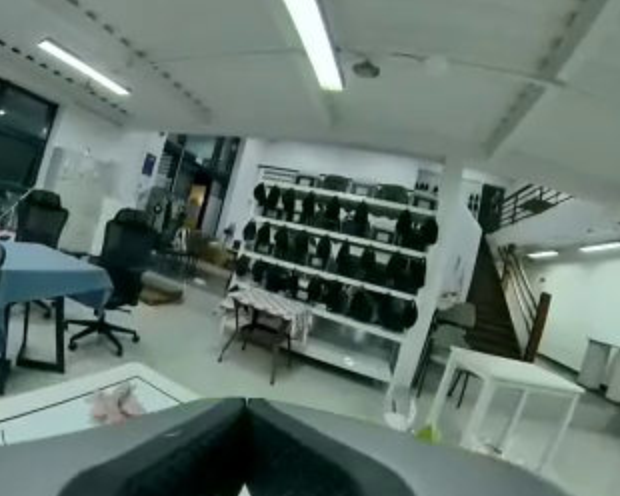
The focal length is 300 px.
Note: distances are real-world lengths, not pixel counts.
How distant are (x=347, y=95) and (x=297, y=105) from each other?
2.258 ft

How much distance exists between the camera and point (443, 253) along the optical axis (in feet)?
10.85

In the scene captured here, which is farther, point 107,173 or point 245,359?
point 107,173

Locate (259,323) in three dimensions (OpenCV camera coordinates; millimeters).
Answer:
(-521, 790, 3065)

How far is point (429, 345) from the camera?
337.9cm

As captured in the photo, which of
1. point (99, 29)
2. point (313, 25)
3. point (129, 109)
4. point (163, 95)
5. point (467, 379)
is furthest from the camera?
point (129, 109)

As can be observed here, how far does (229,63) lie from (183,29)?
616 mm

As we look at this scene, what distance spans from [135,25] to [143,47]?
1.244 feet

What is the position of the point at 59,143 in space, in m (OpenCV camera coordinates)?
(-3.680, -1.622, 3.397)

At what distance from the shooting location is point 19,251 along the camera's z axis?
4.176ft

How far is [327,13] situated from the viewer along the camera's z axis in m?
1.94

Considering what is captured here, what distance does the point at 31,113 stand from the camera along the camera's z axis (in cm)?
312.3

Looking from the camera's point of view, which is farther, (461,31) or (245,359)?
(245,359)

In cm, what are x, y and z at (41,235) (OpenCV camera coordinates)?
(-263.4, -13.6, 225.2)

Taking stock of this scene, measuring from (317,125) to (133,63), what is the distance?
93.50 inches

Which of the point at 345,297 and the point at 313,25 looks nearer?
the point at 313,25

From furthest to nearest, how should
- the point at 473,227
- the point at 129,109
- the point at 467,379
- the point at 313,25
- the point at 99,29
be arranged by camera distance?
the point at 473,227, the point at 129,109, the point at 467,379, the point at 99,29, the point at 313,25

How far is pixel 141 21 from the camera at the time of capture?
2113mm

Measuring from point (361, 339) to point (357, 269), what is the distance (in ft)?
4.21

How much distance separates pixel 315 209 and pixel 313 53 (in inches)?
64.73

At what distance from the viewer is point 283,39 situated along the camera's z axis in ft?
7.51

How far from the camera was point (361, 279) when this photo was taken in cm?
313.9

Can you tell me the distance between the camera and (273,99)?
3421 millimetres
